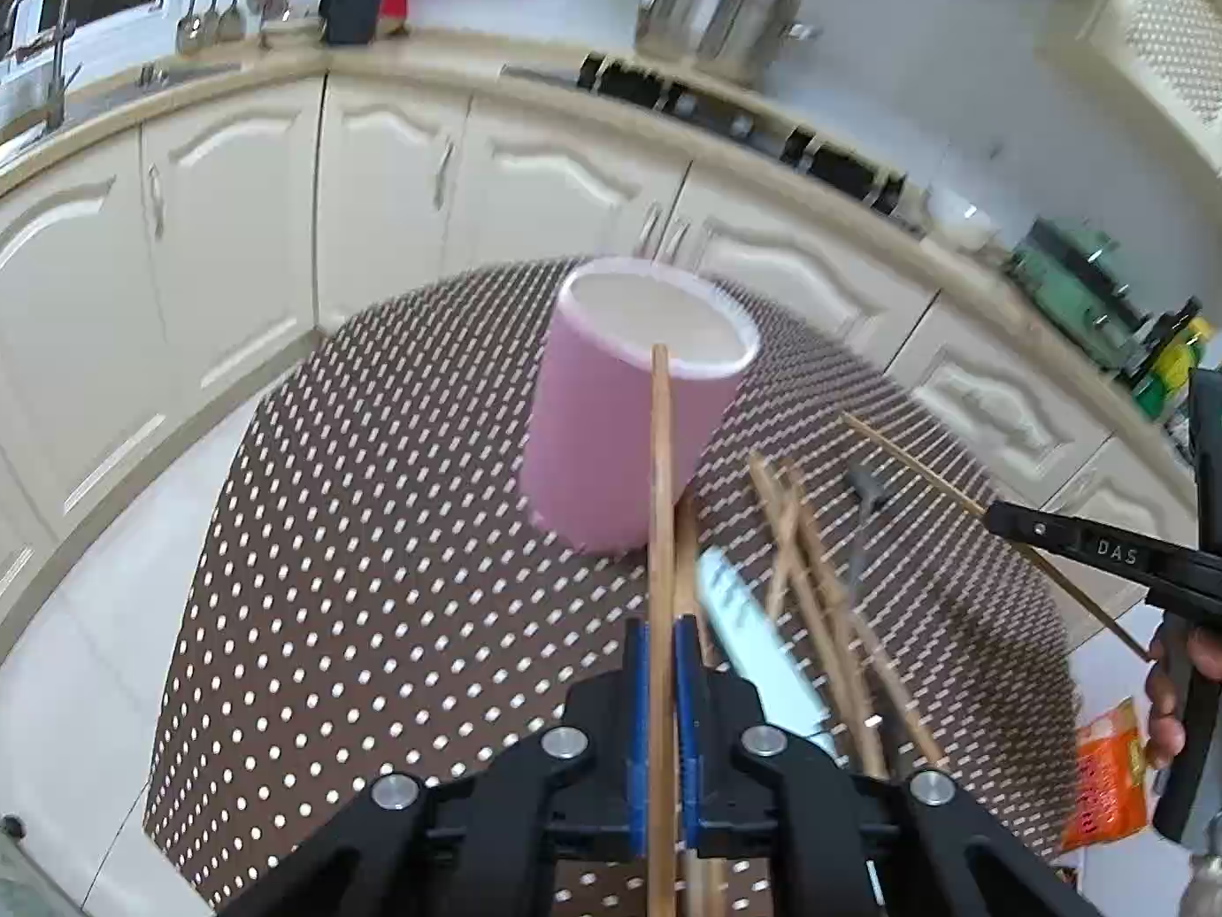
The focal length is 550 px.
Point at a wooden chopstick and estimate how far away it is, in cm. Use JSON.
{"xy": [662, 478], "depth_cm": 13.9}
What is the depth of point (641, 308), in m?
0.241
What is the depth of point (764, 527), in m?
0.303
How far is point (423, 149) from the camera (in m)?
0.782
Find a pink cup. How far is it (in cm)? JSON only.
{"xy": [584, 478], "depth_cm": 22.5}
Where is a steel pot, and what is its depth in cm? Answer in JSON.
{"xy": [741, 31], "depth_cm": 69.2}
